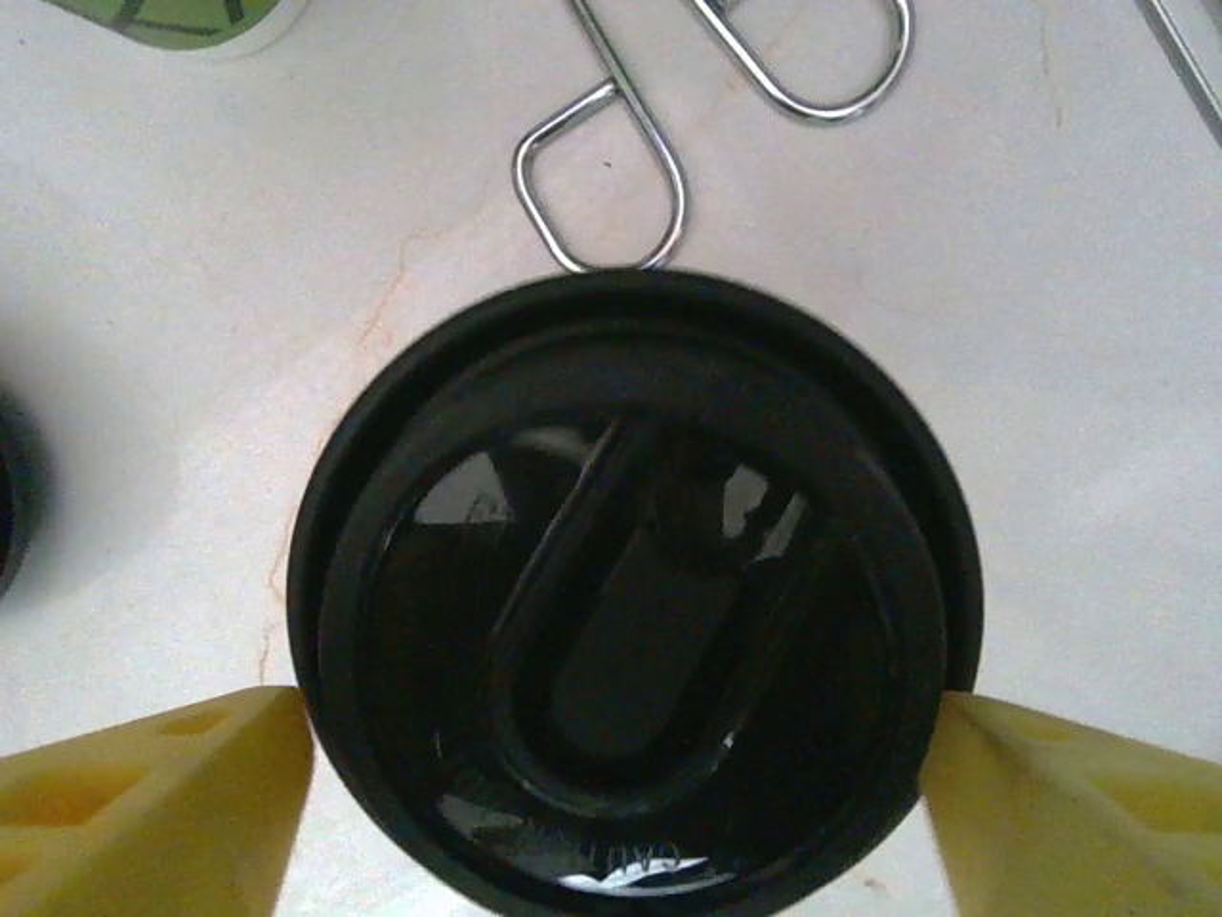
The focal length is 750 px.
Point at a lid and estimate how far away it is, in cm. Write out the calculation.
Position in the image: (640, 593)
Edge pixels: (287, 593), (982, 593)
Apparent size = 982 − 287 = 695 px
Physical size ≈ 8.5 cm
Depth = focal length × physical size / apparent size = 750 × 8.5 / 695 = 9.2 cm
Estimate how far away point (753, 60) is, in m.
0.18
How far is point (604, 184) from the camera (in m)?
0.19
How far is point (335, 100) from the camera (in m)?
0.19
